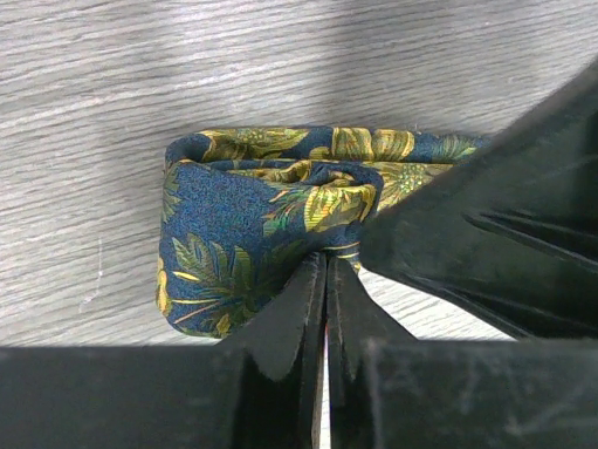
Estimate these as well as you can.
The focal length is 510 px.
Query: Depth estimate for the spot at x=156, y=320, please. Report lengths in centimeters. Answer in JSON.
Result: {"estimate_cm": 16.9}
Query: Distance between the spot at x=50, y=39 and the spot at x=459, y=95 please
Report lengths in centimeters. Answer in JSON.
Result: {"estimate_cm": 13.0}
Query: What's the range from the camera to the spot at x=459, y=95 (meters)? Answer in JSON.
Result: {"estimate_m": 0.178}
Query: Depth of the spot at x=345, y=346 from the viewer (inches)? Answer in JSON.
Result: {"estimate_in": 3.2}
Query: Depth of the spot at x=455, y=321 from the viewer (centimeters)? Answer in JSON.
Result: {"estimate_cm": 21.1}
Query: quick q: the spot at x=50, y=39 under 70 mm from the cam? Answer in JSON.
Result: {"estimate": false}
